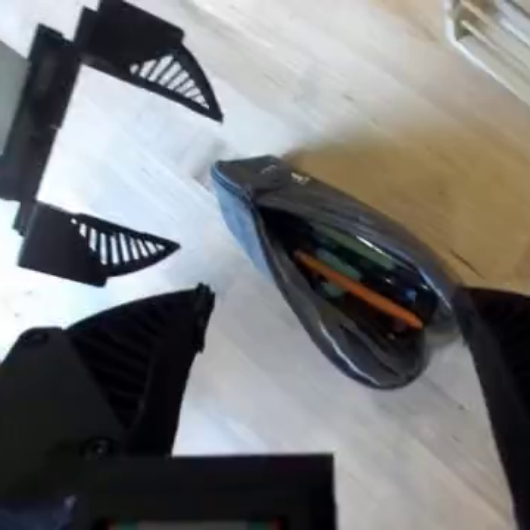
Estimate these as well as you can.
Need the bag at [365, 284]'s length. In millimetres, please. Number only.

219

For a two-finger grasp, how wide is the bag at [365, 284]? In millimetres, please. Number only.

91

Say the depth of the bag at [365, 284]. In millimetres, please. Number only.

427

